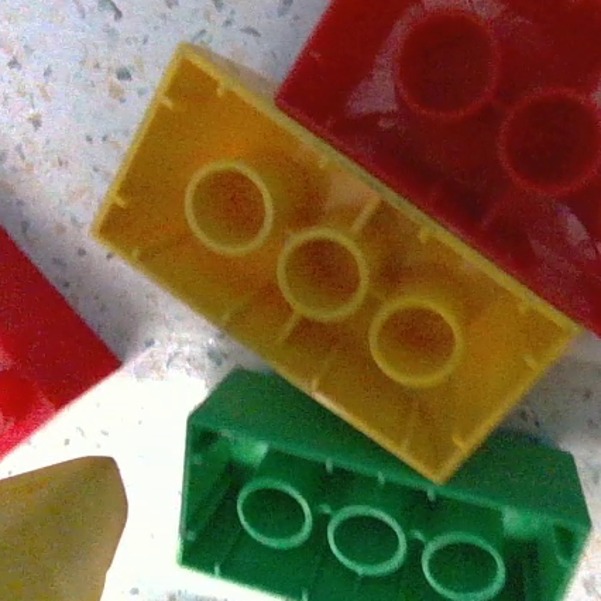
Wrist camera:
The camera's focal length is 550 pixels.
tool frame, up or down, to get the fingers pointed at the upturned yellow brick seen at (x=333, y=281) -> up
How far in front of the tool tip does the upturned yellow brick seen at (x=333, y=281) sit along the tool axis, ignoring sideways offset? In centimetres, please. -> 0.7 centimetres
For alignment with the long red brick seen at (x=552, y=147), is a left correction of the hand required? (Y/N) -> N
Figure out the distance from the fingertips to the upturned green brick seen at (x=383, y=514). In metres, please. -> 0.006 metres
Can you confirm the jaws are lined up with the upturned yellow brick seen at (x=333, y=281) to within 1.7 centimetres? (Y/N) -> N
